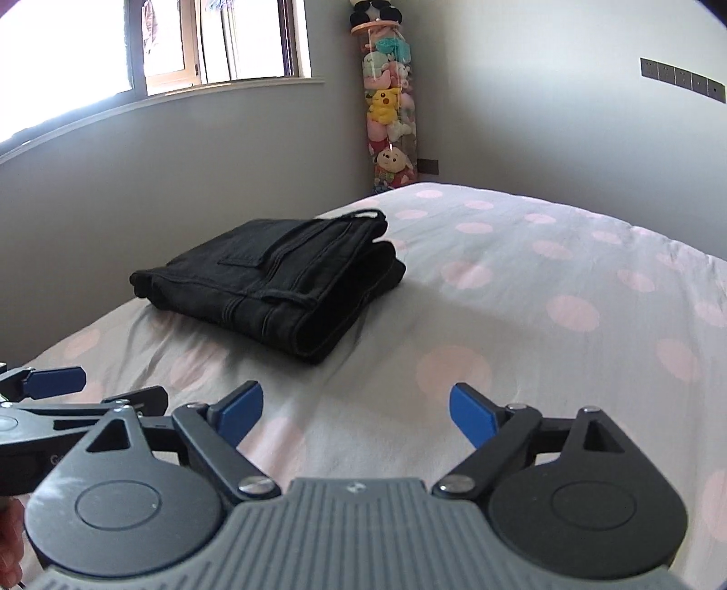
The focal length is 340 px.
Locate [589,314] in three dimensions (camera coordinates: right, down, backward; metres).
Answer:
(0.267, 0.009, -0.333)

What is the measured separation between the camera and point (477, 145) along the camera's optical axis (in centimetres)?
151.1

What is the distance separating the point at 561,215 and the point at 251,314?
0.640m

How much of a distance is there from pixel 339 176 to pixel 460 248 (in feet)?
4.475

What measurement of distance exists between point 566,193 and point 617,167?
28.8 cm

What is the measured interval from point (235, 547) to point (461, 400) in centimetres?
10.3

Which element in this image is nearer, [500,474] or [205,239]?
[500,474]

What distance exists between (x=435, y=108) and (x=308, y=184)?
0.791m

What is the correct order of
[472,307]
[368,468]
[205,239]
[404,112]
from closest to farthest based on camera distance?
[368,468], [472,307], [205,239], [404,112]

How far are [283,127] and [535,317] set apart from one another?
1434 millimetres

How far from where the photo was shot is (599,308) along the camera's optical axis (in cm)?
34.1

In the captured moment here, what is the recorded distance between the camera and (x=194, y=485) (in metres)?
0.053

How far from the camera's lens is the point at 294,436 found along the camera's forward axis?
0.246 m

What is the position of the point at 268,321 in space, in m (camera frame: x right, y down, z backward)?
(-0.088, 0.014, -0.321)

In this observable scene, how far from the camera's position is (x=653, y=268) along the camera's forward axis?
0.414m

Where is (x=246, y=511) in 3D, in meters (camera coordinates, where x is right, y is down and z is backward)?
(-0.019, 0.034, -0.048)

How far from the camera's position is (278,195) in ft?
4.899

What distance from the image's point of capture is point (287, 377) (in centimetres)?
30.0

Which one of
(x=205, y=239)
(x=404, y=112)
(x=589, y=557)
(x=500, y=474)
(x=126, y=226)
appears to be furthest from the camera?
(x=404, y=112)

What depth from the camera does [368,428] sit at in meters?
0.247

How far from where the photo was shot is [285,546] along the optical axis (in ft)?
0.134

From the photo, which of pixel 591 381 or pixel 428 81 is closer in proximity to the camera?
pixel 591 381

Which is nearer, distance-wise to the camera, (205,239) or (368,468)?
(368,468)
